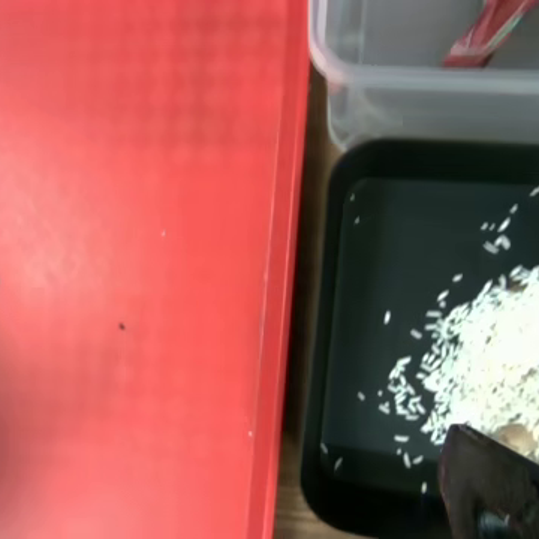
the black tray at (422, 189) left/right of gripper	right
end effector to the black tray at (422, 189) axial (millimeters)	176
